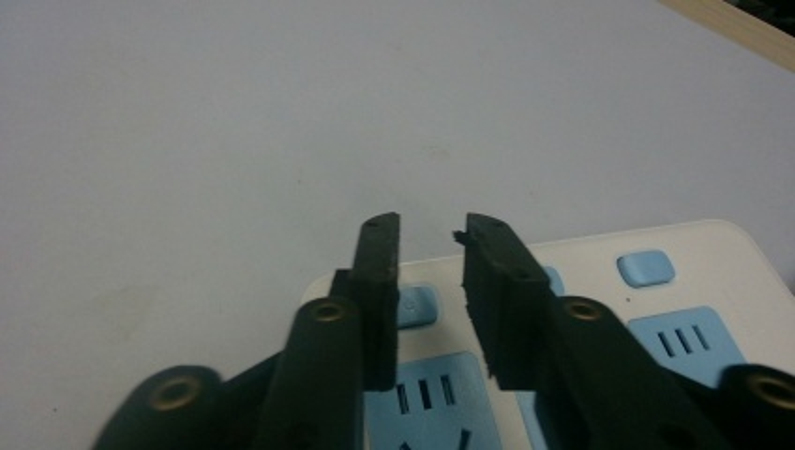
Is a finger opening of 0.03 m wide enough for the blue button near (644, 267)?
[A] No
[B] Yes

[B] Yes

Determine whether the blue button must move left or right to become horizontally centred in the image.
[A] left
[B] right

[A] left

